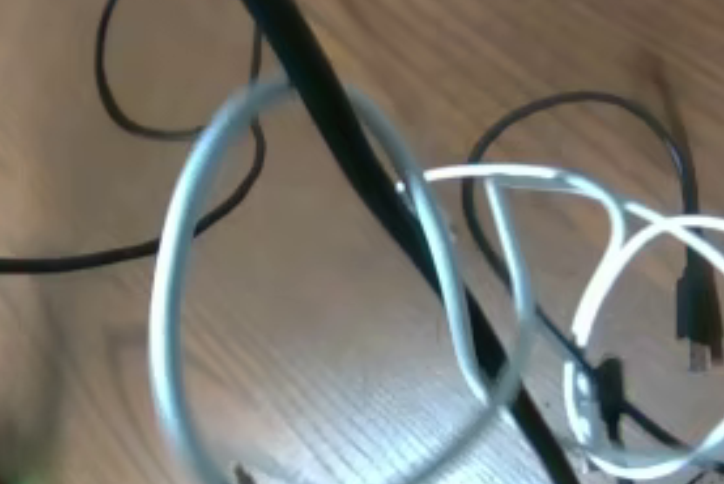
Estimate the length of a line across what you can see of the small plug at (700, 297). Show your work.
Actual size ≈ 5.0 cm
Edge pixels: (700, 255), (700, 370)
Size in pixels = 370 - 255 = 115 px
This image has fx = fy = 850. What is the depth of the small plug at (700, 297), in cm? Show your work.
Depth = focal length × actual size / size in pixels = 850 × 5.0 / 115 = 37.0 cm
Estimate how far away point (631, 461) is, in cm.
37.7
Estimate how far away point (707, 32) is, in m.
0.373
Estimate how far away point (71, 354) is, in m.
0.576
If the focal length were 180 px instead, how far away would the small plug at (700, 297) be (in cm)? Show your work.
Depth = focal length × actual size / size in pixels = 180 × 5.0 / 115 = 7.8 cm
